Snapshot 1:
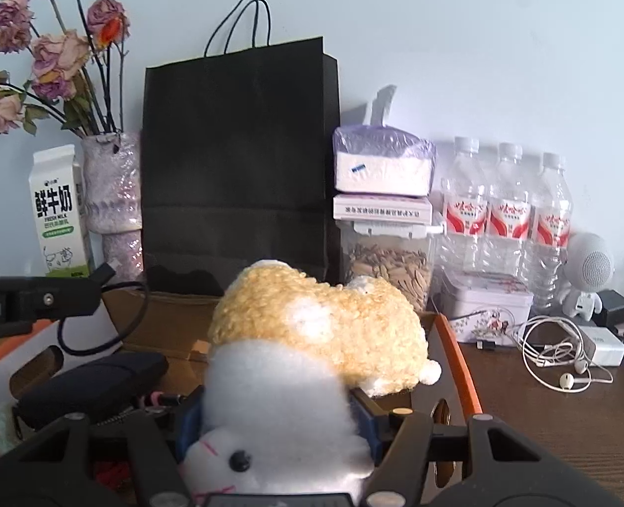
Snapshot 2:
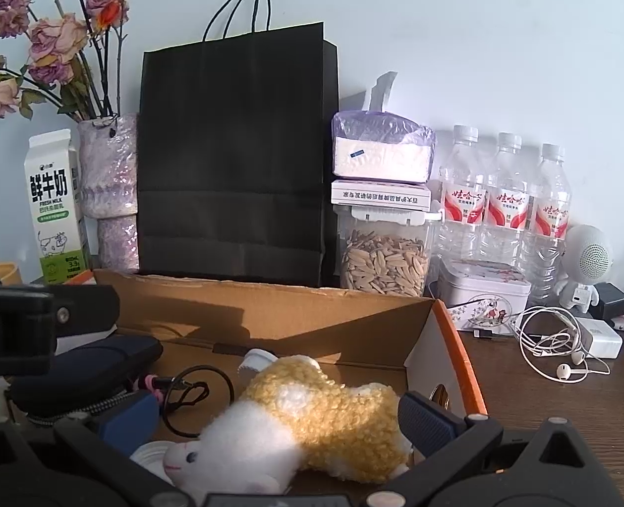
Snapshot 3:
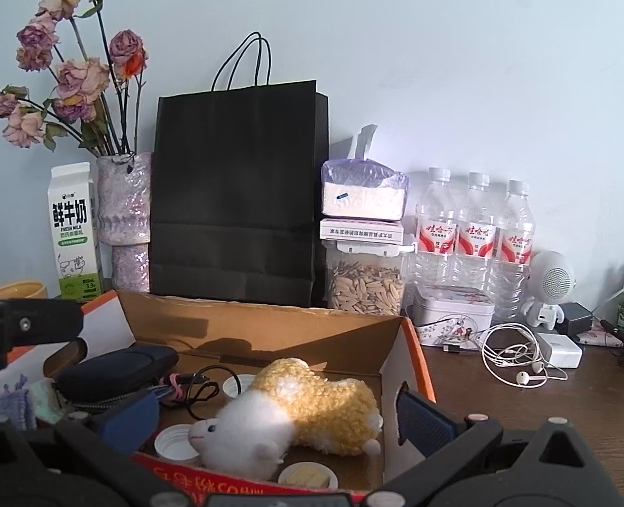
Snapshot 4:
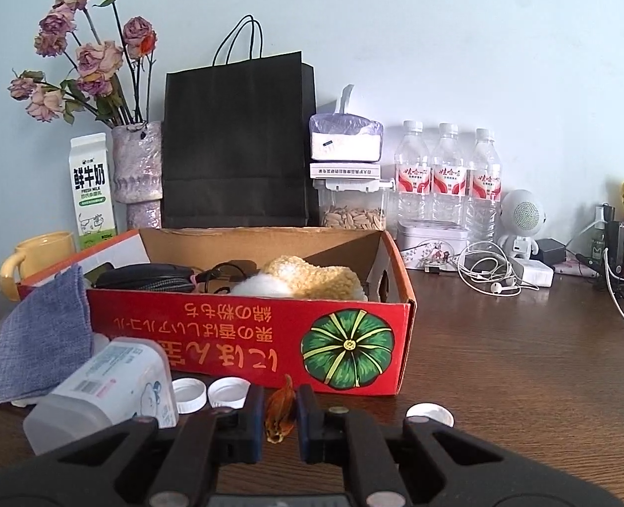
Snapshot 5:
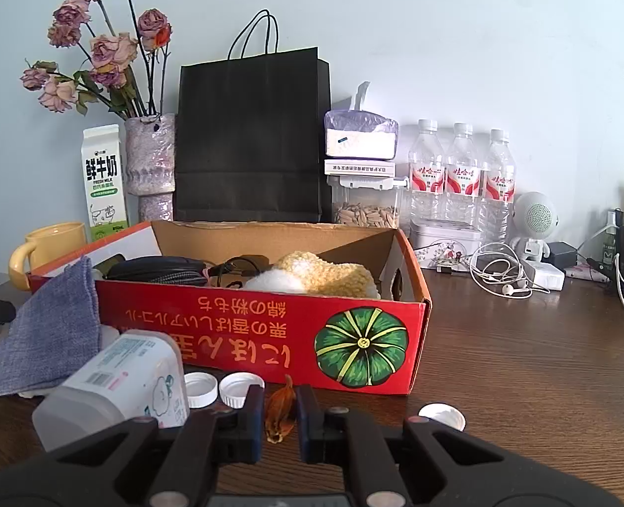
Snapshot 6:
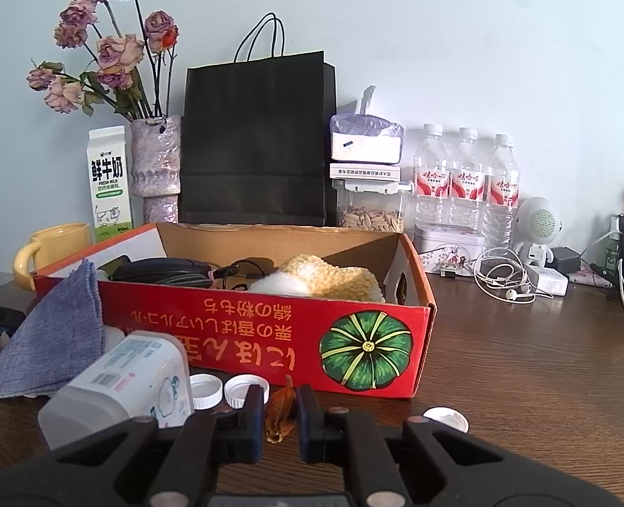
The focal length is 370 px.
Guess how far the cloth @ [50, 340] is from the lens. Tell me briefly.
About 22.3 cm from the camera.

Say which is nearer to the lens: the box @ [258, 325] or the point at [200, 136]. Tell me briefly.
the box @ [258, 325]

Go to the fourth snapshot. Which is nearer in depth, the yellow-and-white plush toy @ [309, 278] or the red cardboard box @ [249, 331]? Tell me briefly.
Going with the red cardboard box.

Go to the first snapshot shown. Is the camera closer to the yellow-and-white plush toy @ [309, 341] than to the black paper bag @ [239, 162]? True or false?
true

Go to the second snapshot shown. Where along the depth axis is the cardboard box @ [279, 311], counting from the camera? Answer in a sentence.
The cardboard box @ [279, 311] sits about 30.6 cm away.

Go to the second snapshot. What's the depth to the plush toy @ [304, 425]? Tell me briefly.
Somewhere near 17.4 cm.

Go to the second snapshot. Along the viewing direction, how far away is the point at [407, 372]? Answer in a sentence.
I'd say 29.2 cm.

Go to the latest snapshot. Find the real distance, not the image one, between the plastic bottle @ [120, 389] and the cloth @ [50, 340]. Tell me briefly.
Around 14.7 cm, point to point.

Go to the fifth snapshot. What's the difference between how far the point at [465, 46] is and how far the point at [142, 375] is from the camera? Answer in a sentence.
That's about 39.3 cm.

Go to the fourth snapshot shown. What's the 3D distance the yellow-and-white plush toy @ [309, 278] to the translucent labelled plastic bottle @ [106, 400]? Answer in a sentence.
My estimate is 21.3 cm.

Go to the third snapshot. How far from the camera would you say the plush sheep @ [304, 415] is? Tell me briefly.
23.4 cm, roughly.

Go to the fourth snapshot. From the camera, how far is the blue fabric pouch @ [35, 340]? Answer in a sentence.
The depth is 22.1 cm.

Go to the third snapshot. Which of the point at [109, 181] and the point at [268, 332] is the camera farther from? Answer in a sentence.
It would be the point at [109, 181].

